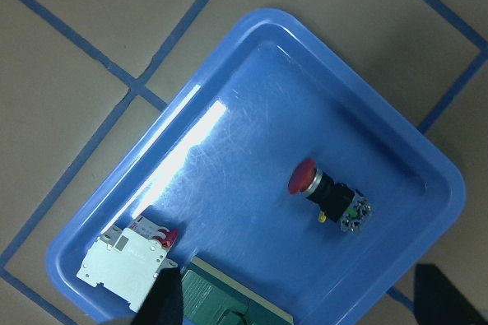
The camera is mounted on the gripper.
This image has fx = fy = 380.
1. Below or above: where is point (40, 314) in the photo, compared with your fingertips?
below
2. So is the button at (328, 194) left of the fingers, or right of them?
right
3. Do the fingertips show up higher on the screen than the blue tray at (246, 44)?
no
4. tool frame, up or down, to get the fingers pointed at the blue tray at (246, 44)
up
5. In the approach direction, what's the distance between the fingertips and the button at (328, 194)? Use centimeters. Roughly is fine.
19
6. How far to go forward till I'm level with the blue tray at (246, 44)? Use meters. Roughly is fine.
0.20
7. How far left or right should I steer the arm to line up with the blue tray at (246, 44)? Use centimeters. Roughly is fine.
3 to the left
